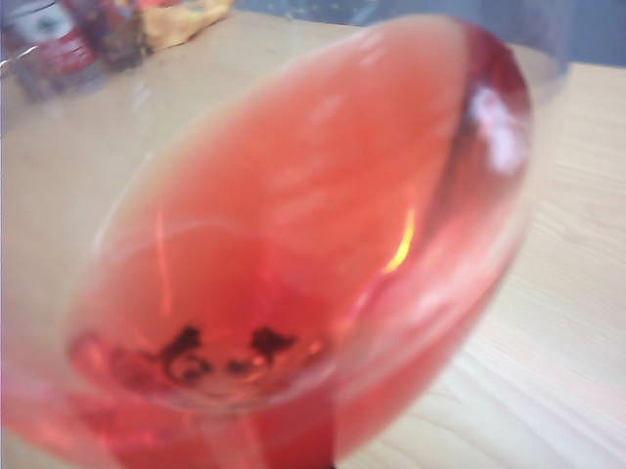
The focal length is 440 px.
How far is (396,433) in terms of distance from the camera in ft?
0.752

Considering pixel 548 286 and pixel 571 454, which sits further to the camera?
pixel 548 286

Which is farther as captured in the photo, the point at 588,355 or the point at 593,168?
the point at 593,168

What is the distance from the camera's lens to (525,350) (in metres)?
0.244

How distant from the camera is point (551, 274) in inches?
10.83

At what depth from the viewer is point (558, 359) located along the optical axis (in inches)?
9.31

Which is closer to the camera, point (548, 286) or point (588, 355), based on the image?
point (588, 355)

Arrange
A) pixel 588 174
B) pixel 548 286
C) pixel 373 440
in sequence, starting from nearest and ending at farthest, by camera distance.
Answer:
pixel 373 440 → pixel 548 286 → pixel 588 174

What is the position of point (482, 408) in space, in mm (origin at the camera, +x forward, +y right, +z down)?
(228, 83, 90)

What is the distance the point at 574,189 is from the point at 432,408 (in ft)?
0.645

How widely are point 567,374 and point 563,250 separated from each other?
0.289ft

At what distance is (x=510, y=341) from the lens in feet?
0.821

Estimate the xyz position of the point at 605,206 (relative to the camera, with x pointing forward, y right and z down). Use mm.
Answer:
(303, 195, -18)

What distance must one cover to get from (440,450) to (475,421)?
2.3 centimetres

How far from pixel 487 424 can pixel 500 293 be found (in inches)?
3.29

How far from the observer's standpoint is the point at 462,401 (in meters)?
0.233

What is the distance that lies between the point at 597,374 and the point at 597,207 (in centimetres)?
12.9

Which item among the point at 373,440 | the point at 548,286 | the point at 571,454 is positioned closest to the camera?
the point at 571,454

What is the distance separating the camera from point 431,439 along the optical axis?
223mm

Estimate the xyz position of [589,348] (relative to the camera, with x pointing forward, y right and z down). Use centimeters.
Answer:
(23.6, 14.3, 6.1)

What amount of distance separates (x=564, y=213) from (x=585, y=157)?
0.067m

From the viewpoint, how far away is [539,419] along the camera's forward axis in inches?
8.55

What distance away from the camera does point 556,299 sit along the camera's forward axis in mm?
262
